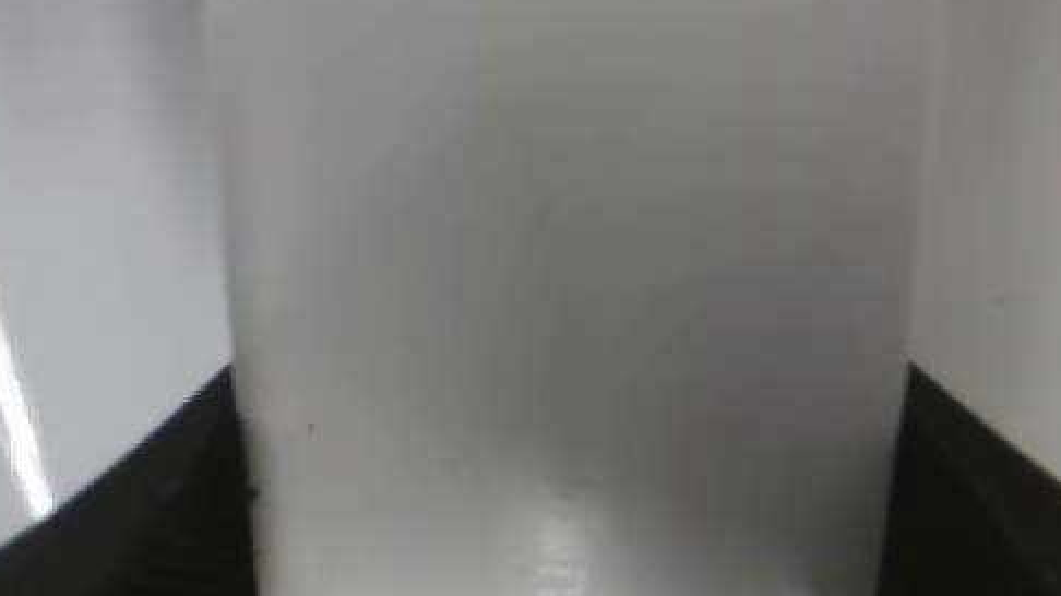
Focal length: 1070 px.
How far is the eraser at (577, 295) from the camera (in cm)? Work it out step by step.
Physical span ~ 6.0 cm
Endpoints: (230, 295), (909, 295)
Span in the image = 909 - 230 = 679 px
Depth = focal length * physical span / span in the image = 1070 * 6.0 / 679 = 9.5 cm
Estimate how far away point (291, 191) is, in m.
0.089
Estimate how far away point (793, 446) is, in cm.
9.7
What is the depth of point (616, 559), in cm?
10.0
